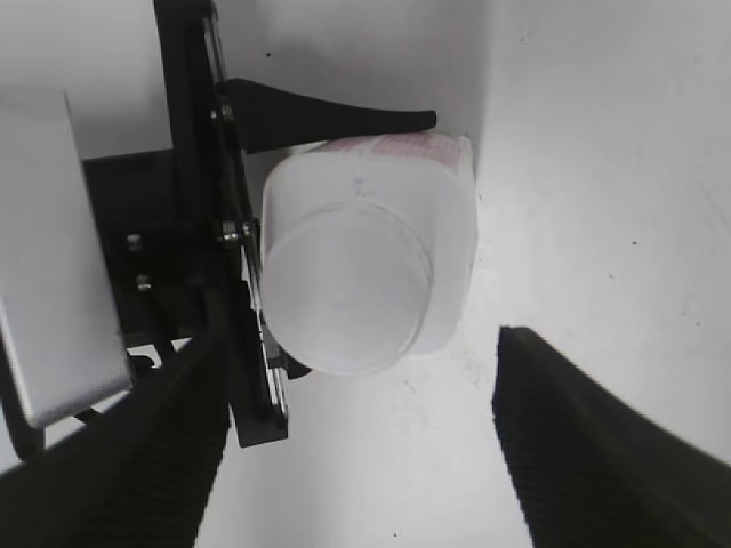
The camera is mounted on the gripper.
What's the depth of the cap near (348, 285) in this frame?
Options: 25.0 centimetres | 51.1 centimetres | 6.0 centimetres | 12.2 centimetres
12.2 centimetres
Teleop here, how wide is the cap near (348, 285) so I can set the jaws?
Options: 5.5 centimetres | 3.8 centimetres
3.8 centimetres
